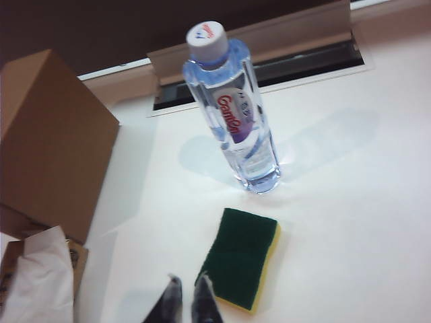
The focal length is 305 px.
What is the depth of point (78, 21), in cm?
56.5
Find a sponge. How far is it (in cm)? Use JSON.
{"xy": [242, 259], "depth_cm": 35.2}
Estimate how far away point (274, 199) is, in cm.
40.7
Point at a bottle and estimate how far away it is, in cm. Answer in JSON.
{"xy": [232, 115], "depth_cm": 28.7}
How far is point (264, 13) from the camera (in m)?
0.541
